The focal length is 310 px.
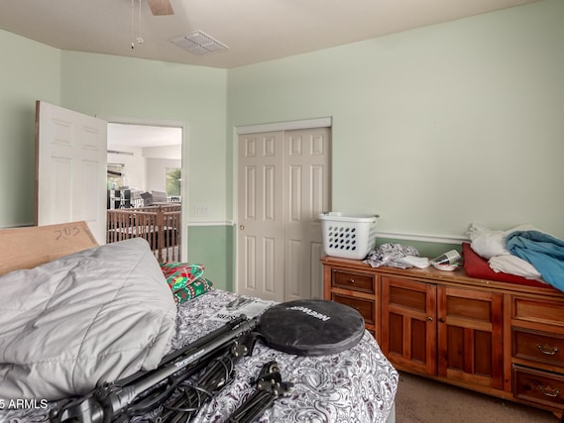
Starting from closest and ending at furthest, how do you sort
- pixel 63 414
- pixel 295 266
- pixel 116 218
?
pixel 63 414, pixel 295 266, pixel 116 218

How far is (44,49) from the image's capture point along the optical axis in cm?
311

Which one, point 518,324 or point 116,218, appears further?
point 116,218

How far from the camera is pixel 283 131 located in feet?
10.8

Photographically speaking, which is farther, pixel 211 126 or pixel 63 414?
pixel 211 126

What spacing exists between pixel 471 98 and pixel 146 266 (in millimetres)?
2580

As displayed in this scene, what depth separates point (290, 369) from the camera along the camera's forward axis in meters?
0.92

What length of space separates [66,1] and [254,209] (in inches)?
92.1

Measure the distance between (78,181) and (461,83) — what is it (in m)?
3.56

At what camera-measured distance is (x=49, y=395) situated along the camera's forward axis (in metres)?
0.79

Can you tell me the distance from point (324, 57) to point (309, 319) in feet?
8.81

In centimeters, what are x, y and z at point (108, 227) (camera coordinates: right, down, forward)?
(-319, 29, 579)

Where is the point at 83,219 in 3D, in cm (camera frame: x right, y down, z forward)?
(-195, 8, 311)

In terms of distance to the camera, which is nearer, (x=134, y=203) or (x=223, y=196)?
(x=223, y=196)

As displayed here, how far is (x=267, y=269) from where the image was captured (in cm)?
348

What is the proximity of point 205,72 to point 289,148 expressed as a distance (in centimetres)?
135

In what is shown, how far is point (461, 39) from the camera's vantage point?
94.2 inches

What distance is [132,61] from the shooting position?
335 cm

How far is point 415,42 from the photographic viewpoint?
8.44ft

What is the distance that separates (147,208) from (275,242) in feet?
16.4

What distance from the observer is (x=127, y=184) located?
1009cm

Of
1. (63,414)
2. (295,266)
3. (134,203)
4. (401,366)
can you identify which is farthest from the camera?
(134,203)

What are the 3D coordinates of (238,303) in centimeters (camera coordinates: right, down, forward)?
(-22, 46, 154)
